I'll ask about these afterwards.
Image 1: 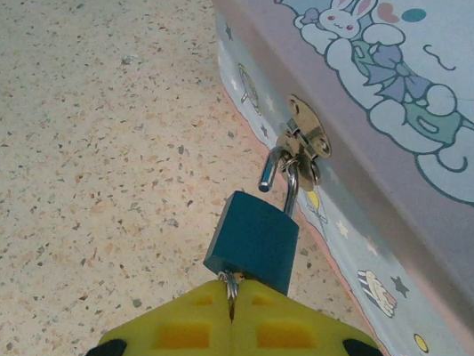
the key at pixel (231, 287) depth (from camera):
3.4 inches
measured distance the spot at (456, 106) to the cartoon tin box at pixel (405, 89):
0.5 inches
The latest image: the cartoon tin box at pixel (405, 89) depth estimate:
3.8 inches
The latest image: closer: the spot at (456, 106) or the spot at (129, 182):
the spot at (456, 106)
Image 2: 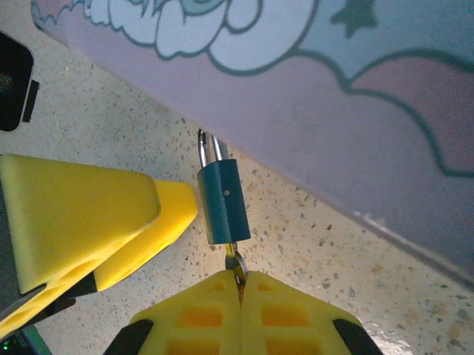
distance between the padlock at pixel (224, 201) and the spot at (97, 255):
1.5 inches
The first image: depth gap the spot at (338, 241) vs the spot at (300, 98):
0.9 inches
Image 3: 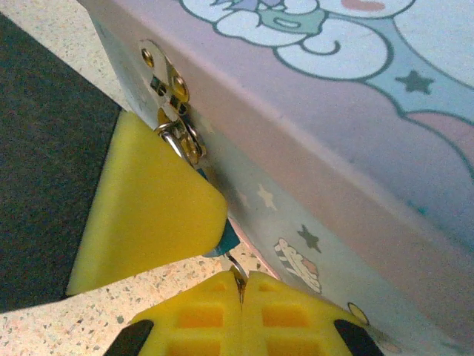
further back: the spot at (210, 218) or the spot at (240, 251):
the spot at (240, 251)
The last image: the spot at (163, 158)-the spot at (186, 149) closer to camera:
the spot at (163, 158)
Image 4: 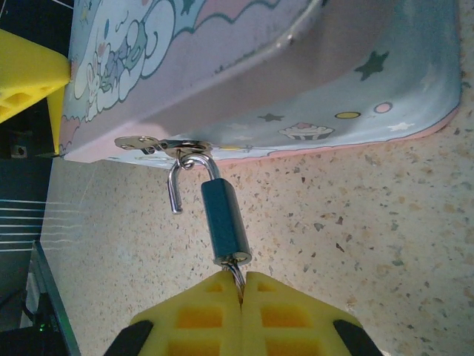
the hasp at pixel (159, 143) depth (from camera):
4.0 inches
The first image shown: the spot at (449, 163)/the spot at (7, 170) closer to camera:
the spot at (449, 163)
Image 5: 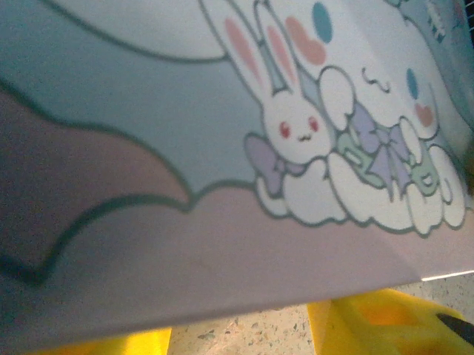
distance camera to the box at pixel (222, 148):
1.3 inches
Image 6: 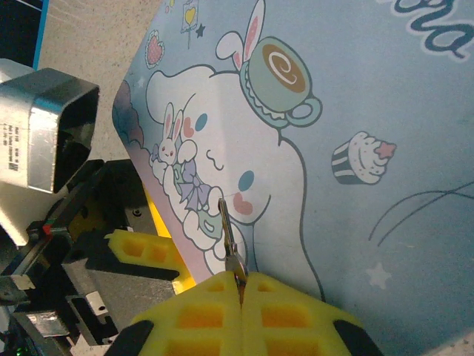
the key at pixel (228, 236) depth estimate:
4.0 inches
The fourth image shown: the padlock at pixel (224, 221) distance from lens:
3.7 inches
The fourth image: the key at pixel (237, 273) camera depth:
3.5 inches
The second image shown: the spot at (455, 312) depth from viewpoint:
3.4 inches
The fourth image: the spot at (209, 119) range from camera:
2.9 inches
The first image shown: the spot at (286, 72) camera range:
4.0 inches
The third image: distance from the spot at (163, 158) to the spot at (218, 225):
1.0 inches
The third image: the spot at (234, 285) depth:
3.2 inches
